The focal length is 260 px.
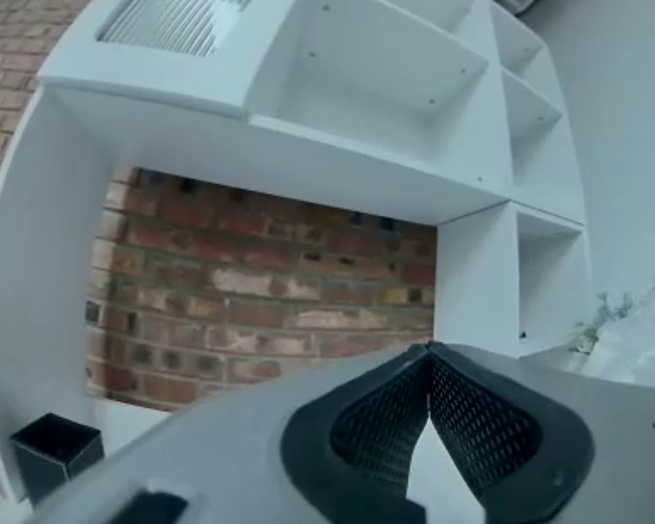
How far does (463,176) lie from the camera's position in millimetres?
313

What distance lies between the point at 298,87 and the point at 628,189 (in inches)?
39.53

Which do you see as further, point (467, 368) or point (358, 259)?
point (358, 259)

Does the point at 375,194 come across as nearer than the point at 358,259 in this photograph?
Yes

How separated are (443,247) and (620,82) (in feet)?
3.05

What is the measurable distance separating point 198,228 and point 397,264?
435mm

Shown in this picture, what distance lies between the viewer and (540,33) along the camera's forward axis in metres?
0.66

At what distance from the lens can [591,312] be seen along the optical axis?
0.31 m

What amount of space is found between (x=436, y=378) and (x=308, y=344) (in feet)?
1.58

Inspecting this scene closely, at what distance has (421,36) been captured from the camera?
346 millimetres

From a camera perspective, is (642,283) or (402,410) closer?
(402,410)

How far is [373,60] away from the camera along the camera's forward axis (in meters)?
0.44

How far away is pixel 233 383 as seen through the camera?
0.52 metres

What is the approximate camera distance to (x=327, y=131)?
0.51m

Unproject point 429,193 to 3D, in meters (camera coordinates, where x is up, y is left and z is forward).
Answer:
(0.107, -0.157, 0.371)

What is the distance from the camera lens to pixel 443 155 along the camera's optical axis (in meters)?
0.52

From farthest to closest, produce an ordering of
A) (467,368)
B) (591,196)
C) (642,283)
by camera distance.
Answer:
(591,196) → (642,283) → (467,368)

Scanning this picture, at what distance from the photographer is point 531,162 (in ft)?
1.67

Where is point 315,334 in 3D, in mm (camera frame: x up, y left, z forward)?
(-151, 28, 559)

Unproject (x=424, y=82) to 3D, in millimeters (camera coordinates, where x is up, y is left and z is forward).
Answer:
(405, -195, 462)

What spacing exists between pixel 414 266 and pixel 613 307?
0.44m

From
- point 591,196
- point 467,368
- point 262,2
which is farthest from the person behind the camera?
point 591,196

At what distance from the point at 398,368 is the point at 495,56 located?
24.57 inches
